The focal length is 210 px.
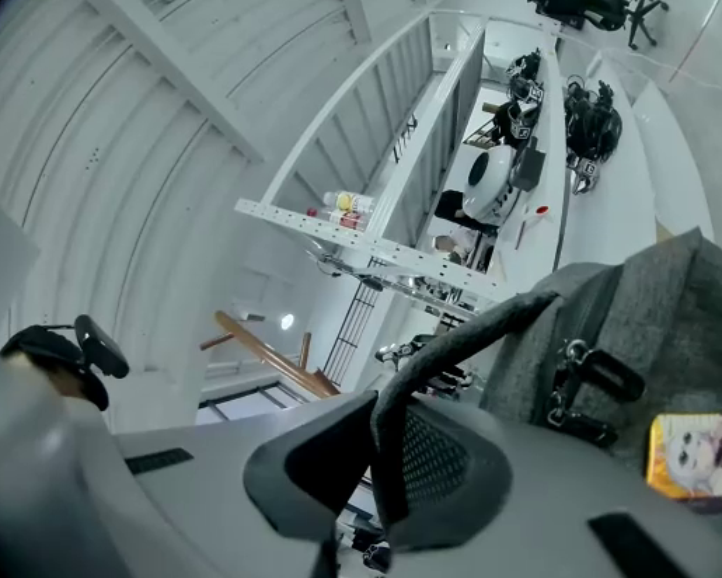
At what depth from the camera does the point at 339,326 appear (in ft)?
18.856

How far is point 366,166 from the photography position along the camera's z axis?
114.6cm

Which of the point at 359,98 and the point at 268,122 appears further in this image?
the point at 268,122

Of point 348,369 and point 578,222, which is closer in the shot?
point 578,222

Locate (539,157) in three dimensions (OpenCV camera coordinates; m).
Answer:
(0.545, -0.413, 0.458)

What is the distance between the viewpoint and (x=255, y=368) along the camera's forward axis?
17.337 ft

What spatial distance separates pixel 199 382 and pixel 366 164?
2153 millimetres

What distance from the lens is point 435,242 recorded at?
249.3cm

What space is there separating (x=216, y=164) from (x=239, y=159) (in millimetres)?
190

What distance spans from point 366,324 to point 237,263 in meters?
4.228

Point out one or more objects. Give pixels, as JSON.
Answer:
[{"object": "small yellow tag", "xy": [703, 456]}]

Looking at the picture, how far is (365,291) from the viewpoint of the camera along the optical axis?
564.9cm

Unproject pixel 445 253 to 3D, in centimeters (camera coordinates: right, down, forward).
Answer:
(106.9, -45.8, 253.9)

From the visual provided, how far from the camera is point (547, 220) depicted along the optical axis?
0.391m

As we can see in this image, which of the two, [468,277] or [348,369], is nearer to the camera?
[468,277]

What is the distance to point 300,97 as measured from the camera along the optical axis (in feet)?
4.893

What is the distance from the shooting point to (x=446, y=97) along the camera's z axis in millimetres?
542

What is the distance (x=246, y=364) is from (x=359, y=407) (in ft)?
19.632
